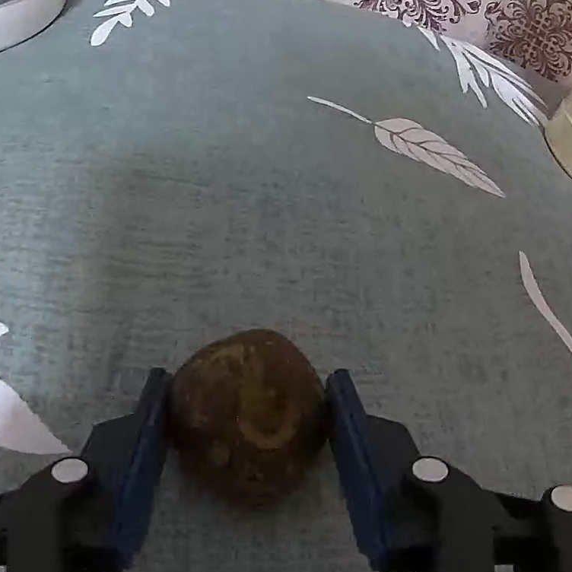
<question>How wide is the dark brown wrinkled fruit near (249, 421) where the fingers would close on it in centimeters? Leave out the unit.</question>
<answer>3.7</answer>
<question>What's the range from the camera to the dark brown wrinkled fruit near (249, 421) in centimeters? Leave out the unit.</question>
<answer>9.8</answer>
